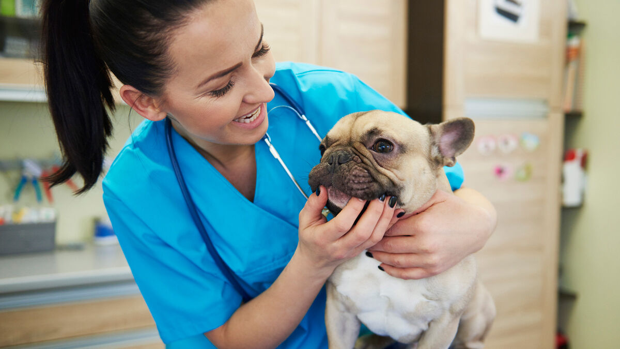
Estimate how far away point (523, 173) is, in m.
2.692
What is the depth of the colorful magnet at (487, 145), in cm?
255.9
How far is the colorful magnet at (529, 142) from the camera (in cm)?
268.2
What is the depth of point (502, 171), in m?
2.629
